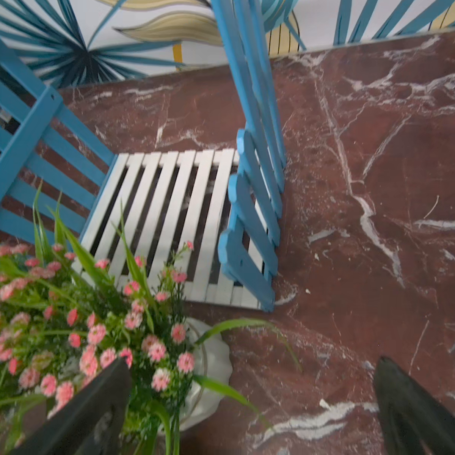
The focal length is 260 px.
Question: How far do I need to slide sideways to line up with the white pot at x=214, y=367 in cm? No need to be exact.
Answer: Left by 4 cm

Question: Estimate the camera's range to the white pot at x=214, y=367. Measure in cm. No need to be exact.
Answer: 25 cm

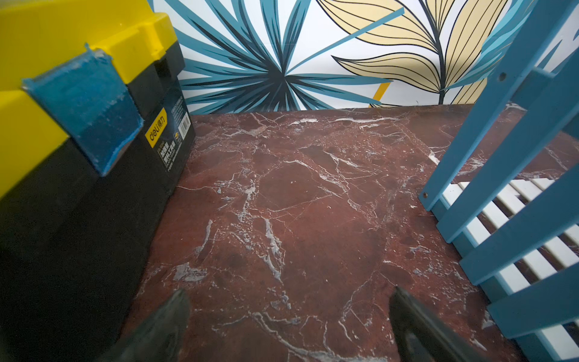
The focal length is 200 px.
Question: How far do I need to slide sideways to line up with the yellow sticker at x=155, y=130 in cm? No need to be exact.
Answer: Left by 14 cm

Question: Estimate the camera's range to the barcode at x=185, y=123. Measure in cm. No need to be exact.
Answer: 29 cm

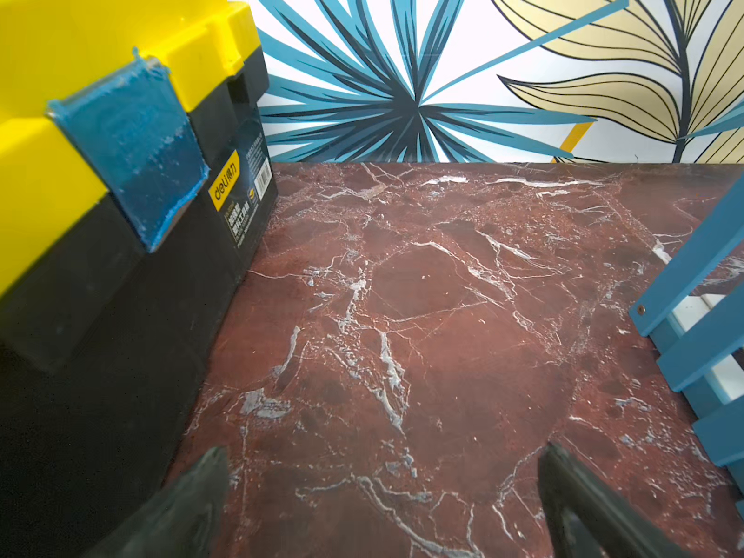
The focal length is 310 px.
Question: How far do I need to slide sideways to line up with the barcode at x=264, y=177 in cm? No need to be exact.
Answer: Left by 11 cm

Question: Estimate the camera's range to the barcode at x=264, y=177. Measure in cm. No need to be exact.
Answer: 30 cm

